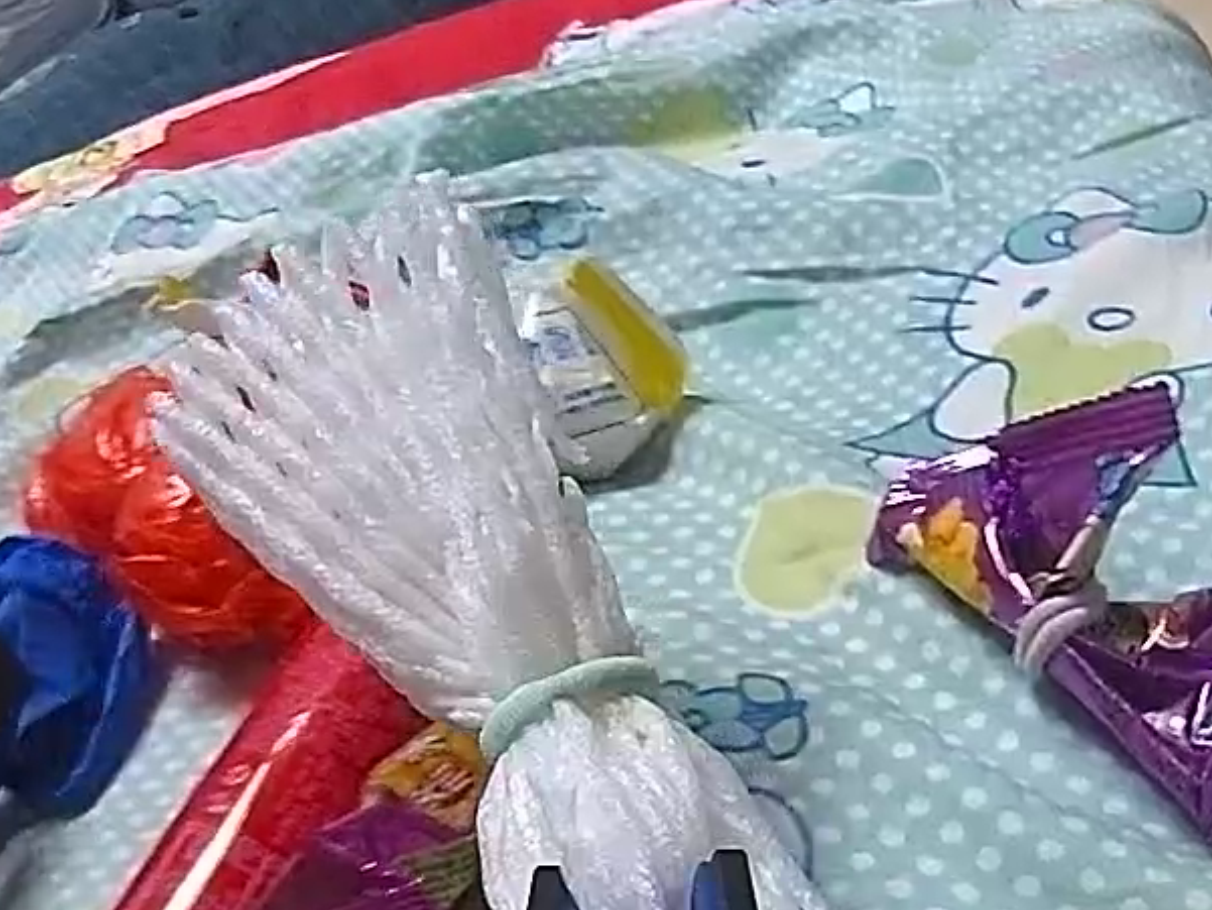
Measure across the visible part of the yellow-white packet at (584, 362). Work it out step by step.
True size ~ 4.2 cm
Edge pixels: (524, 295), (651, 436)
Apparent size = sqrt((651 - 524)**2 + (436 - 295)**2) = 190 px
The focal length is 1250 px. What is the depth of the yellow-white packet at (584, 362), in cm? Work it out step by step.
Depth = focal length * true size / apparent size = 1250 * 4.2 / 190 = 27.6 cm
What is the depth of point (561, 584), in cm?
15.4
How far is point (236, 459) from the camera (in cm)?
16.8
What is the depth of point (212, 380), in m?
0.173
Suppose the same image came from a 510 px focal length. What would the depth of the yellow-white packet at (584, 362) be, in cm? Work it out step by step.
Depth = focal length * true size / apparent size = 510 * 4.2 / 190 = 11.3 cm
